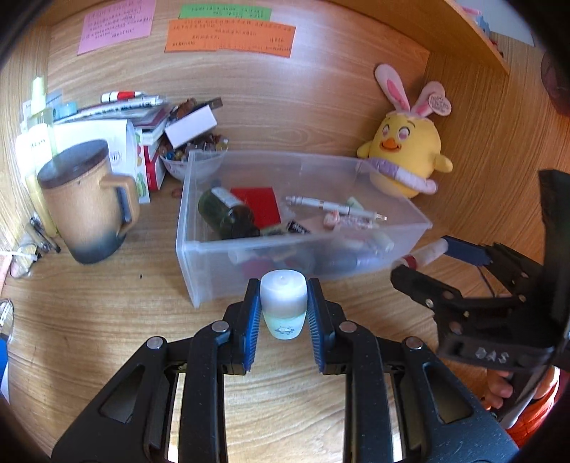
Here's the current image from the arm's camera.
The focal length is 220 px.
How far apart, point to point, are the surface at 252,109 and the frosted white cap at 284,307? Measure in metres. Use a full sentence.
distance from the surface at 252,109 to the frosted white cap at 284,307 is roughly 0.346 m

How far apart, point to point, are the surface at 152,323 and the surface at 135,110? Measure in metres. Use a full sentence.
distance from the surface at 152,323 to the surface at 135,110 is roughly 0.238 m

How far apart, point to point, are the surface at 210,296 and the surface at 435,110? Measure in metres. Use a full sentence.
distance from the surface at 210,296 to the surface at 435,110 is roughly 0.488 m

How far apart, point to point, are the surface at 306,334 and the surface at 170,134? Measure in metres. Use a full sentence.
distance from the surface at 306,334 to the surface at 170,134 is roughly 0.299 m

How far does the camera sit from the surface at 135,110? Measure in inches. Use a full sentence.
In camera coordinates, the surface at 135,110 has a depth of 7.5 in.

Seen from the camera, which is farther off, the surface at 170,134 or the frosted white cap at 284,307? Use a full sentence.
Between the surface at 170,134 and the frosted white cap at 284,307, the more distant from the lens is the surface at 170,134.

